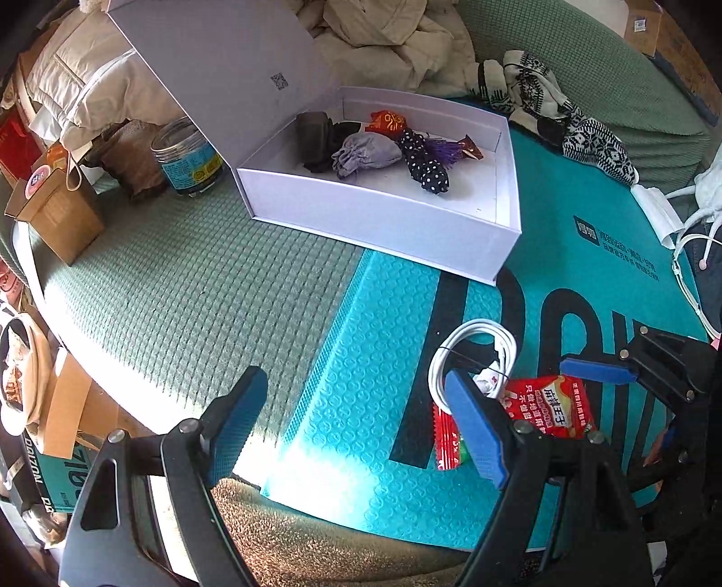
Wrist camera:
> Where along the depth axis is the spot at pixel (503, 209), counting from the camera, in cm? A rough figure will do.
25
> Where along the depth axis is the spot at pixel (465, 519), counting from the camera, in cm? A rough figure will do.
14
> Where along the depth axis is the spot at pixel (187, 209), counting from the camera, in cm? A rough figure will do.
30
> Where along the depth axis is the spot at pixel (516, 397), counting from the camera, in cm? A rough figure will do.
17
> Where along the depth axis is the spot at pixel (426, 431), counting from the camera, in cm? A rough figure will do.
18
